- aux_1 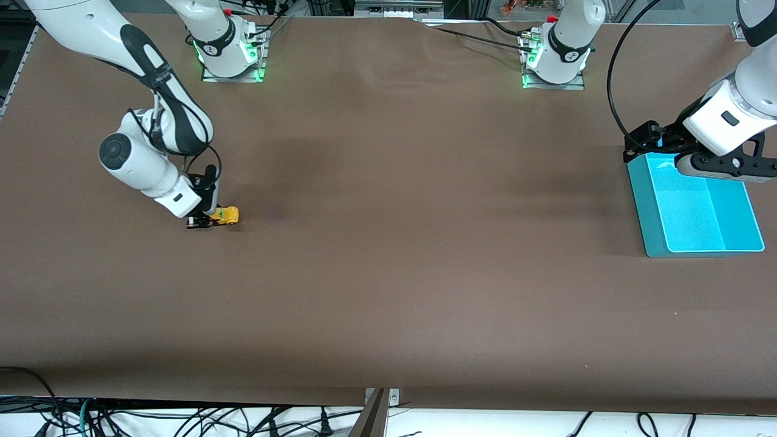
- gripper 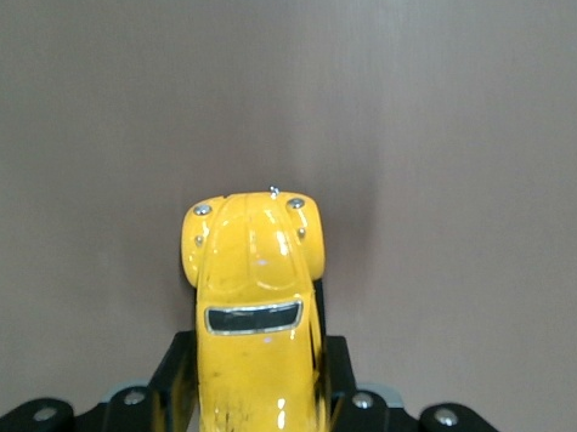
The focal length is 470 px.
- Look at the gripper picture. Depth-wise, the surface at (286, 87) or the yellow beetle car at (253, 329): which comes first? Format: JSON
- {"result": "yellow beetle car at (253, 329)"}
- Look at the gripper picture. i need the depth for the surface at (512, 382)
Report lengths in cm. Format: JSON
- {"result_cm": 17.2}
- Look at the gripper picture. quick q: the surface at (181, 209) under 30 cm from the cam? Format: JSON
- {"result": true}
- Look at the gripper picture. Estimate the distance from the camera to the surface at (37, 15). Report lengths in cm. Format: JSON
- {"result_cm": 15.8}
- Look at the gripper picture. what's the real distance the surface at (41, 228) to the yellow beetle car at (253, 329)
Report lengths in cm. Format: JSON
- {"result_cm": 8.5}
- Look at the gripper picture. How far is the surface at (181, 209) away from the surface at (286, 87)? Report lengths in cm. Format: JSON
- {"result_cm": 5.6}
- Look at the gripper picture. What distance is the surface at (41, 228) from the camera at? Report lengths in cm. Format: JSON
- {"result_cm": 16.3}
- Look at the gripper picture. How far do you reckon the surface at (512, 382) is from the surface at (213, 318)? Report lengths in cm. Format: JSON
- {"result_cm": 11.3}
